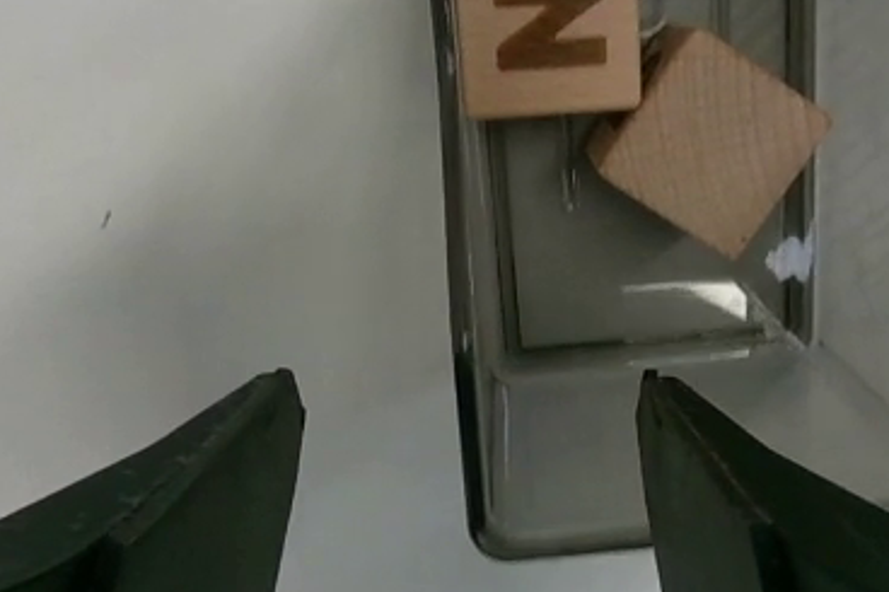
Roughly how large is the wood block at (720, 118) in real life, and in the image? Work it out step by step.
Physical size ≈ 3.0 cm
Opposite edges: (656, 212), (758, 65)
Size in pixels = √((758 − 656)² + (212 − 65)²) = 179 px
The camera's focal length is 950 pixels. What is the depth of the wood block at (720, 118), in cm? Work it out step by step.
Depth = focal length × physical size ÷ size in pixels = 950 × 3.0 ÷ 179 = 15.9 cm
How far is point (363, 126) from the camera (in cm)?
18.9
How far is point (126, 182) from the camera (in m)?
0.191
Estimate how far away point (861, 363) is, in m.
0.208
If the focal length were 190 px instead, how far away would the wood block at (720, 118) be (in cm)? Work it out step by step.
Depth = focal length × physical size ÷ size in pixels = 190 × 3.0 ÷ 179 = 3.2 cm
